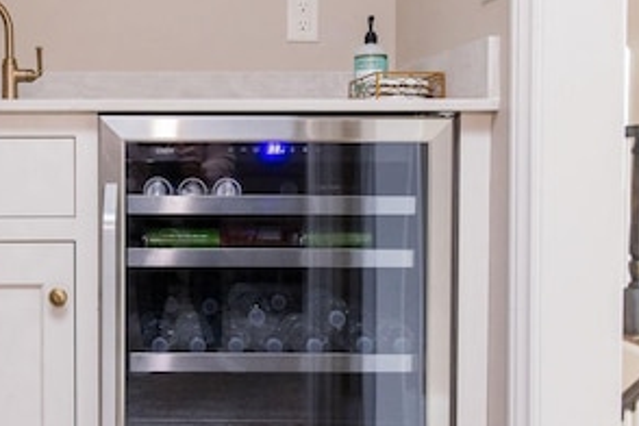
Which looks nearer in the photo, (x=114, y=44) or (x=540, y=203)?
(x=540, y=203)

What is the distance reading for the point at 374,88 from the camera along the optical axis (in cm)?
188

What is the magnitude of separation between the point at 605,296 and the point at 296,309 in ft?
1.70

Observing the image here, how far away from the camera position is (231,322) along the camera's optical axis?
68.8 inches

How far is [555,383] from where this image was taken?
5.08 ft

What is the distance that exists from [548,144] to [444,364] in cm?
43

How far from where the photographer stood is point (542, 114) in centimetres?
155

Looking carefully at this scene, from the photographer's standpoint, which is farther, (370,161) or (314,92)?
(314,92)

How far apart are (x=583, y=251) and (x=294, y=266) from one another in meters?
0.49

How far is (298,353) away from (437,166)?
417mm

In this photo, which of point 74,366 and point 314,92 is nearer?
point 74,366

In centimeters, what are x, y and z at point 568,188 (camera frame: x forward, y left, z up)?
(156, -38, 4)

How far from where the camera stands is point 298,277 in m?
1.75

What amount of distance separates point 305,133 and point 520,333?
49cm

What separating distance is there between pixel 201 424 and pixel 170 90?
89 cm

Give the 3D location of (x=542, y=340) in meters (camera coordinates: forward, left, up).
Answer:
(1.55, -0.34, -0.20)

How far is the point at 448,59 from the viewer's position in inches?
75.6

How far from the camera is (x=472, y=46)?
1781mm

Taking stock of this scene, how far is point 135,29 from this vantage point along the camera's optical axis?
2.27 meters

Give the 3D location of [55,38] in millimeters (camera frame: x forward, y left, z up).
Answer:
(2230, 631, 421)

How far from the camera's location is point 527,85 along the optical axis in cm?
156
